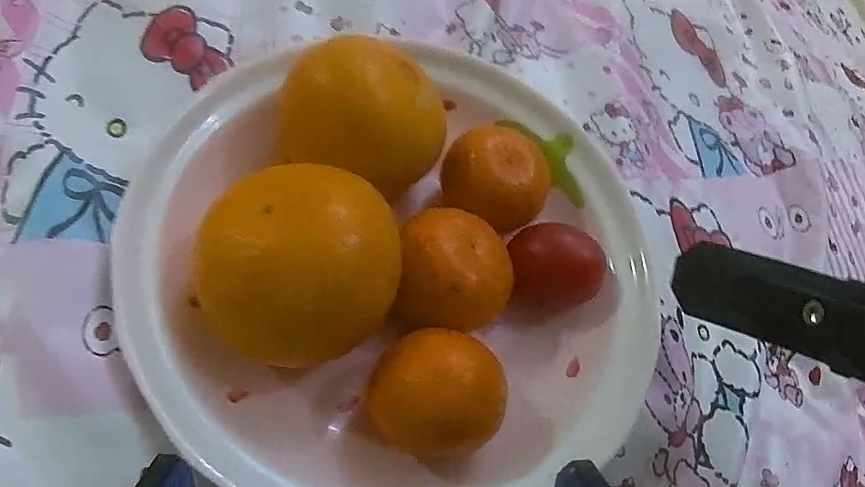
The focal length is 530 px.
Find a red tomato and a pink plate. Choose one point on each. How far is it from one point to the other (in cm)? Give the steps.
Red tomato: pixel (557, 263), depth ≈ 18.2 cm
Pink plate: pixel (285, 441), depth ≈ 16.3 cm
Difference in the image plane ≈ 11.1 cm
Depth difference = 18.2 - 16.3 = 1.9 cm
Total distance = √(difference in the image plane² + depth difference²) = √(11.1² + 1.9²) = 11.3 cm
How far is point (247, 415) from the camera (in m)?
0.162
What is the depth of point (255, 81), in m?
0.187
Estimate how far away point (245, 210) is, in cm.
14.2
